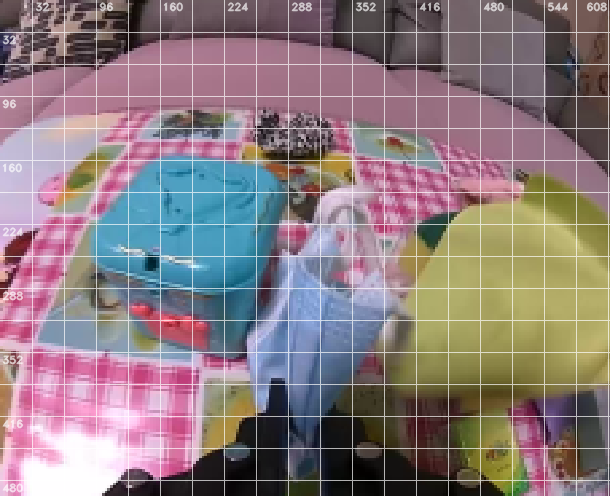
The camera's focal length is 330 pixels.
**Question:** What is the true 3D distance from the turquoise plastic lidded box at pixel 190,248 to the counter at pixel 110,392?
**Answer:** They're about 4.3 inches apart.

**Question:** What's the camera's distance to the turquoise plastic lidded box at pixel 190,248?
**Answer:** It's roughly 4.9 inches from the lens.

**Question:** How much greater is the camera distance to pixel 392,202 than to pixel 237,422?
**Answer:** It's 6.1 inches deeper.

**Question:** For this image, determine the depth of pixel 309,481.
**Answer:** Approximately 5.6 inches.

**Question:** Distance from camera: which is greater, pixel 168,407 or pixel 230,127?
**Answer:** Pixel 230,127 sits farther back.

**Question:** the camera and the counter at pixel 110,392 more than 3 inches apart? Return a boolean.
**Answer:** true

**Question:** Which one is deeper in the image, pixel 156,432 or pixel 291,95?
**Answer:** Pixel 291,95 sits farther back.

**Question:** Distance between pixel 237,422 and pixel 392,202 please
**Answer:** Looks like 9.6 inches.

